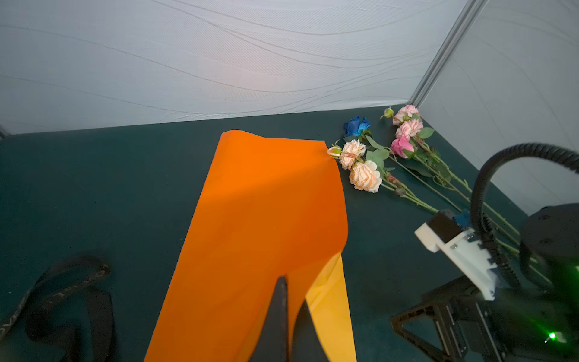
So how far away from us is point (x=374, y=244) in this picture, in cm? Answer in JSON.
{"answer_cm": 38.7}
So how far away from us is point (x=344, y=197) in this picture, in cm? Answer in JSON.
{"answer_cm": 45.1}
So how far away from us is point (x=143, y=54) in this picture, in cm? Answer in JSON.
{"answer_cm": 42.5}
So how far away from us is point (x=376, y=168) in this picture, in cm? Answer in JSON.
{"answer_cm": 44.3}
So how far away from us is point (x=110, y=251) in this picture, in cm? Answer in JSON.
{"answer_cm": 33.2}
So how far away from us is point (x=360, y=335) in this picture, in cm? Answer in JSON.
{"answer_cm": 29.8}
